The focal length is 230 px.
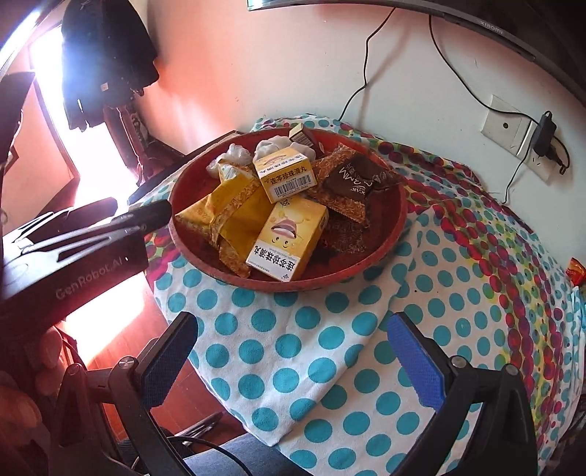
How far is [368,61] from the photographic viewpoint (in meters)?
0.318

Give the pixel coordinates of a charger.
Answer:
(545, 135)

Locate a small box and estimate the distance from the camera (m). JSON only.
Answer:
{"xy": [301, 135], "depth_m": 0.322}

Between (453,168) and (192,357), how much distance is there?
0.505m

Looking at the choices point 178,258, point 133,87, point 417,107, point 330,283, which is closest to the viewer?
point 330,283

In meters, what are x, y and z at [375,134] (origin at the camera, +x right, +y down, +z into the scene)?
(0.185, -0.257, 0.436)

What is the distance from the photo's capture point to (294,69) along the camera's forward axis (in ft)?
1.441

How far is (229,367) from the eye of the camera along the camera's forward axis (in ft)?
0.608

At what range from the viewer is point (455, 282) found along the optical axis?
227 millimetres

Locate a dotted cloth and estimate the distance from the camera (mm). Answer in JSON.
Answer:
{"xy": [329, 347], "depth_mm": 187}

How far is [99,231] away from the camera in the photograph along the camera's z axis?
0.078 meters

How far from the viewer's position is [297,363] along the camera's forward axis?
0.605 feet

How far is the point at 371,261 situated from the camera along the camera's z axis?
204 mm

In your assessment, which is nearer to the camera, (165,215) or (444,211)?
(165,215)

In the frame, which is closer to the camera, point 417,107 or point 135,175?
point 417,107

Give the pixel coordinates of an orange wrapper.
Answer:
(576, 269)

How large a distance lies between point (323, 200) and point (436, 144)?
0.310 meters

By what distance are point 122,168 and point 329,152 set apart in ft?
6.824

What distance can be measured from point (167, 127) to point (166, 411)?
168.2cm

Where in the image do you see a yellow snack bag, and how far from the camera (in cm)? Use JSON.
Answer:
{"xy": [223, 208], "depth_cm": 21.8}

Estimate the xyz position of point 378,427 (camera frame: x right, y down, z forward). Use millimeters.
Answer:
(77, 161, 145)

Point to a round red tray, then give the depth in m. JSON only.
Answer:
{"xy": [397, 234], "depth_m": 0.223}

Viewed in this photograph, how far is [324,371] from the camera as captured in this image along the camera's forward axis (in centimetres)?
17.3
